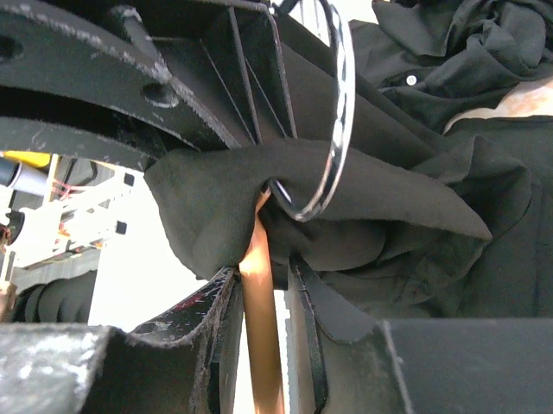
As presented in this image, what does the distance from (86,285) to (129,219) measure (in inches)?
6.27

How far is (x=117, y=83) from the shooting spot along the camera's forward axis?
76 mm

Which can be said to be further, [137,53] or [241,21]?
[241,21]

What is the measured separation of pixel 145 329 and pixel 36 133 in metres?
0.062

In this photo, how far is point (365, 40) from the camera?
0.484 m

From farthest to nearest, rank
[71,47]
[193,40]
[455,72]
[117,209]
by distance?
[117,209] > [455,72] > [193,40] > [71,47]

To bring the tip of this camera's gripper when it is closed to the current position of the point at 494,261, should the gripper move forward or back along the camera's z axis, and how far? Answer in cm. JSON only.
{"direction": "forward", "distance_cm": 16.4}

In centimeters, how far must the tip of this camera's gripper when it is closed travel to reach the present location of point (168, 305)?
48.7

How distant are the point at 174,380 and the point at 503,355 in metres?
0.042

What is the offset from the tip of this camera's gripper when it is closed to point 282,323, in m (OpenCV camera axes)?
(0.012, 0.136, 0.314)

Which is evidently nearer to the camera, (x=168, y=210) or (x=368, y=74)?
(x=168, y=210)

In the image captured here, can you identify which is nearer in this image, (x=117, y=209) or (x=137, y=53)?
(x=137, y=53)

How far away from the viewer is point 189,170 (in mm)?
107

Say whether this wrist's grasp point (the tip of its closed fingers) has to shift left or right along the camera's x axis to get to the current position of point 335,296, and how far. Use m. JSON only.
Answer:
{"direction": "right", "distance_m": 0.020}

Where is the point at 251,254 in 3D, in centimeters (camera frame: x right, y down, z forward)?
(-0.9, 1.5, 11.9)

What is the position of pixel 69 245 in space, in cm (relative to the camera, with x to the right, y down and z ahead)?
(-41.9, 7.2, 68.0)

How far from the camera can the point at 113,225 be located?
26.69 inches

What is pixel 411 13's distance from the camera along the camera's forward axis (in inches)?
16.73

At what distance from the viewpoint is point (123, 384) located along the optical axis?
0.033 meters

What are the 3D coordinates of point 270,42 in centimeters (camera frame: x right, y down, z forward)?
(-0.2, -6.2, 12.5)

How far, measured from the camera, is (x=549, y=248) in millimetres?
293

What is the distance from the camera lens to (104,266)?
70.4 cm

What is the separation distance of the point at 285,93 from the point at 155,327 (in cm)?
9.7

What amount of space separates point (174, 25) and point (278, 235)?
0.078m

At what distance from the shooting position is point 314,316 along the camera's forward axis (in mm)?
79

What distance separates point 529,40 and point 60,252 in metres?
0.811

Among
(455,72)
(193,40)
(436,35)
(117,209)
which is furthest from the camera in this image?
(117,209)
